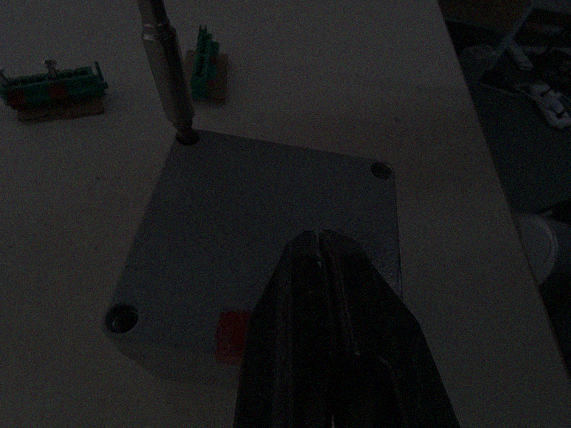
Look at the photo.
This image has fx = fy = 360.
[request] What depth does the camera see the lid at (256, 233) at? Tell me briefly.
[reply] About 103 millimetres.
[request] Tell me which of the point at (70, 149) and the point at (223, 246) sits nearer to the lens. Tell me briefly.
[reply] The closer one is the point at (223, 246).
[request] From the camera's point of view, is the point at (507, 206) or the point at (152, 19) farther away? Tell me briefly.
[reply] My answer is the point at (507, 206).
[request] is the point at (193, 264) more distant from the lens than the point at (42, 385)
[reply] no
